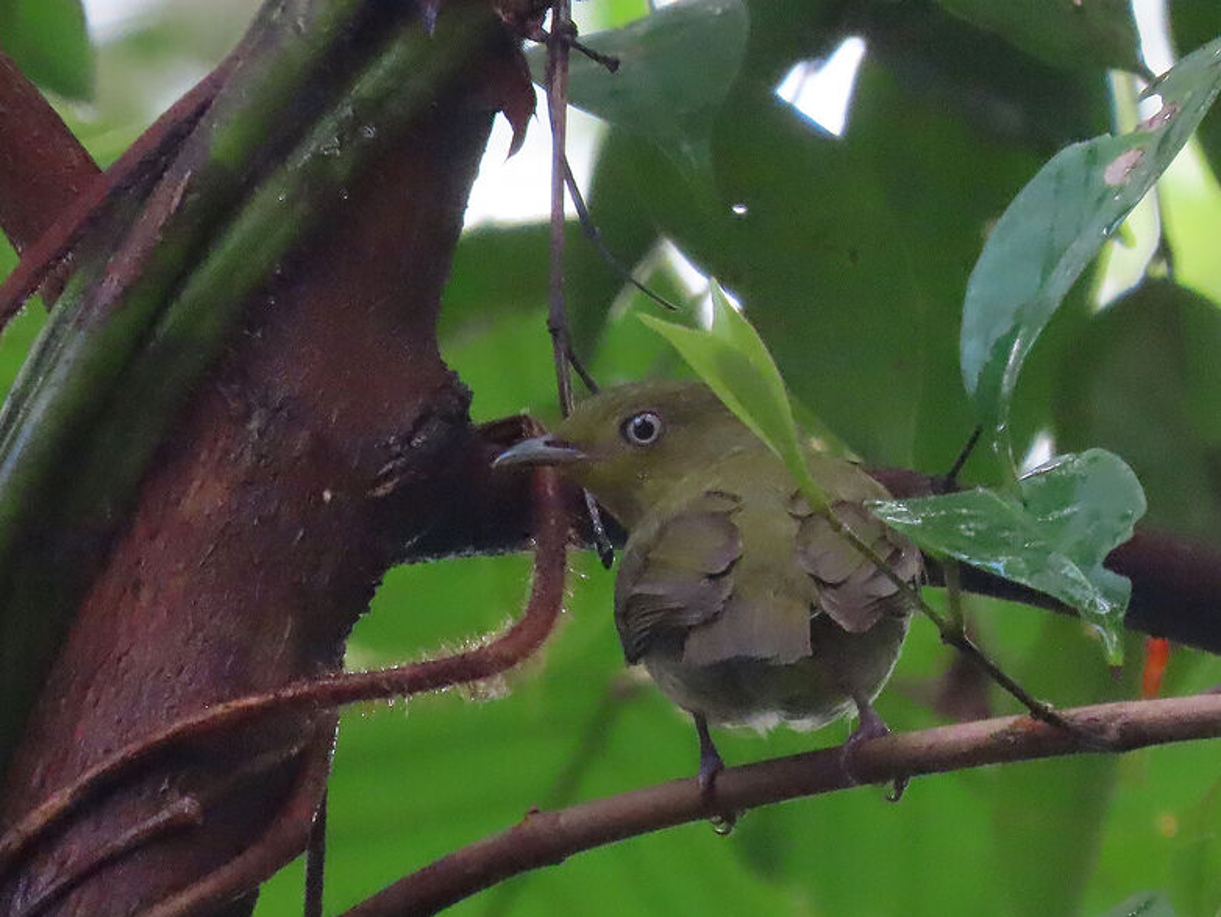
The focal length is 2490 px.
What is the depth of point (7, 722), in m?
0.28
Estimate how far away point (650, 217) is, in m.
0.36
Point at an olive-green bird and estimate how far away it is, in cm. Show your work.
Position in the image: (734, 564)
Opposite edges: (590, 399), (884, 731)
Size in pixels = √((884 − 590)² + (731 − 399)²) = 443 px
Real size ≈ 6.6 cm
Depth = focal length × real size / size in pixels = 2490 × 6.6 / 443 = 37.1 cm
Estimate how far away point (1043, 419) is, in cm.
37.7
